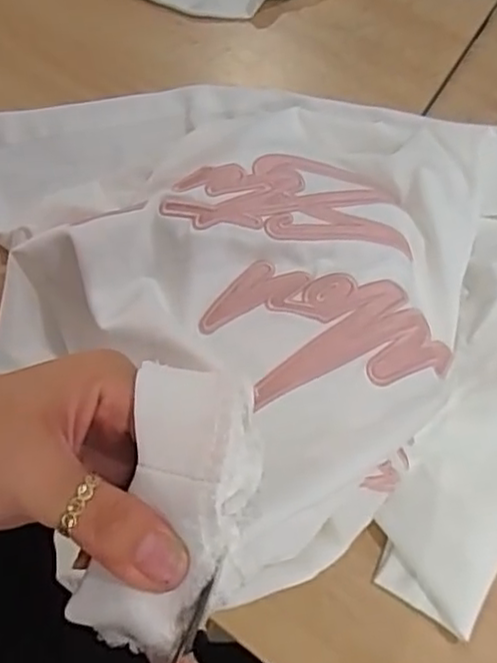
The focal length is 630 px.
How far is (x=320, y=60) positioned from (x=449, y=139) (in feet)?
0.480

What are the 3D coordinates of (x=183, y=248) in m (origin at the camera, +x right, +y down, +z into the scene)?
(-0.040, -0.053, 0.391)

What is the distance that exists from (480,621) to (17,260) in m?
0.355

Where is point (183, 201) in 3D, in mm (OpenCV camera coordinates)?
(-41, -84, 396)

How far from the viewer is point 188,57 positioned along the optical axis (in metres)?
0.541

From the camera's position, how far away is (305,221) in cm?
41.2

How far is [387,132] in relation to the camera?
0.484 metres

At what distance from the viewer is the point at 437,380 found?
0.374m

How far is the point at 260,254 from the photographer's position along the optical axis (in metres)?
0.397

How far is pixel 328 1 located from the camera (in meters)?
0.565

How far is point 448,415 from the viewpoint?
405 mm

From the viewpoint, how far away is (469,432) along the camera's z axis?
0.401m

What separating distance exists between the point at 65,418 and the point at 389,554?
248 mm

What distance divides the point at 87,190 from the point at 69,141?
0.203ft

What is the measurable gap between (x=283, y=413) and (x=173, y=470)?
0.130 metres

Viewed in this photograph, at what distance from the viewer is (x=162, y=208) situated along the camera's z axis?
1.301 feet

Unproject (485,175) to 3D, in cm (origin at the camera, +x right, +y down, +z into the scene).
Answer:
(18.0, -11.9, 46.5)
